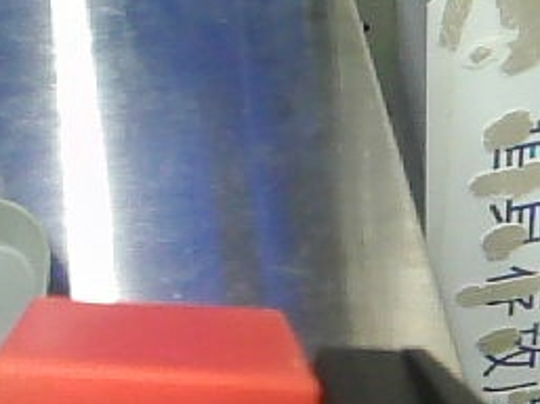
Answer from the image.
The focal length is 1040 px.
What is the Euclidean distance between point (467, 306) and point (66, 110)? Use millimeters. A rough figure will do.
Estimated: 712 mm.
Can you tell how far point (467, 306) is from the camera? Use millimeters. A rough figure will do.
1074 mm from the camera.
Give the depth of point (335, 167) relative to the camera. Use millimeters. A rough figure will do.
Looks like 400 mm.
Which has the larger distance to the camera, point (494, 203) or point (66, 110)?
point (494, 203)
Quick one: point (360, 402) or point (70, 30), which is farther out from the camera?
Point (70, 30), I'd say.
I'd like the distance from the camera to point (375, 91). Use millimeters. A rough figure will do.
Depth: 429 mm.
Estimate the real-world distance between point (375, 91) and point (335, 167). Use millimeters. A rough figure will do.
They're about 47 mm apart.
